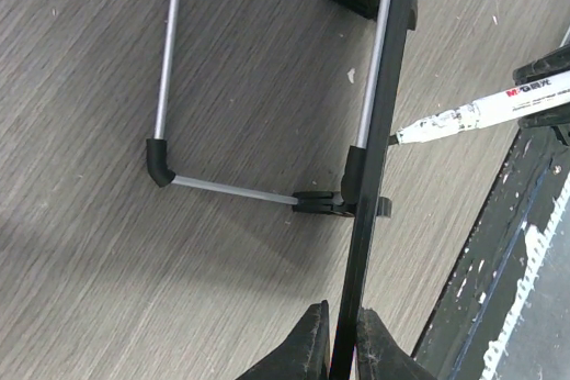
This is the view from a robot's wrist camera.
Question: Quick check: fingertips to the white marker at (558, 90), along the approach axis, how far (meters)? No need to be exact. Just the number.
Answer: 0.07

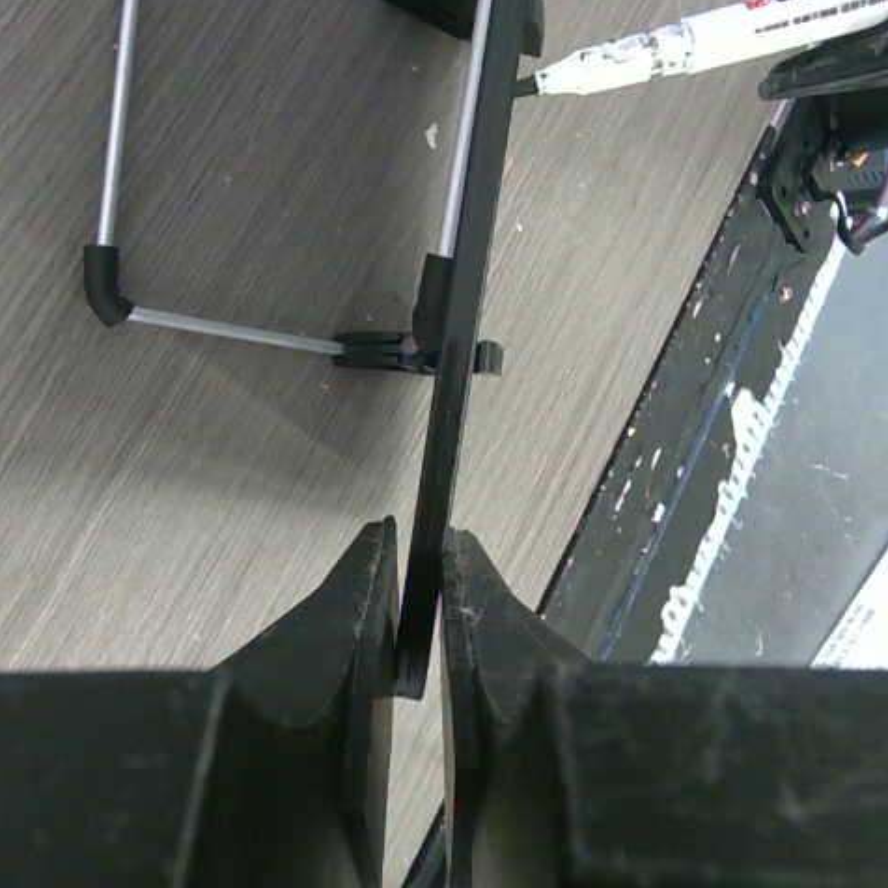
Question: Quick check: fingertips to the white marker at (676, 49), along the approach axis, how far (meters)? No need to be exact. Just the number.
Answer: 0.07

